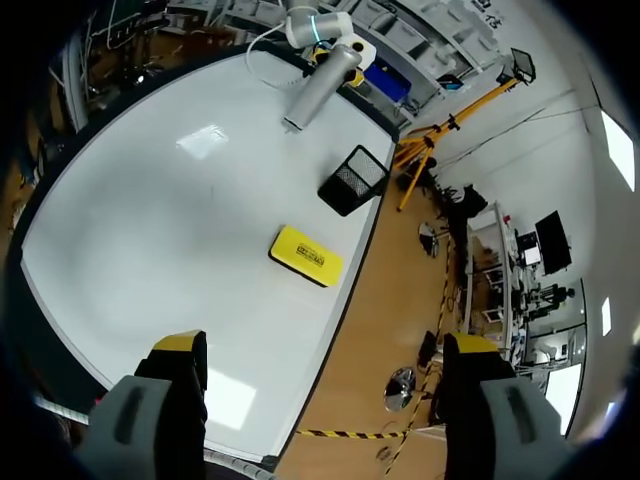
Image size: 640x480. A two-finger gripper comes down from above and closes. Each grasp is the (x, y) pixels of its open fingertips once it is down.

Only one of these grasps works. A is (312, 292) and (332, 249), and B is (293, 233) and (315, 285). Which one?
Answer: A

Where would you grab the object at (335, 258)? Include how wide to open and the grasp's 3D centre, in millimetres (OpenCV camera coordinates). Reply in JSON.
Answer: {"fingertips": [[288, 281], [317, 239]], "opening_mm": 86, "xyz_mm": [-33, 22, 321]}

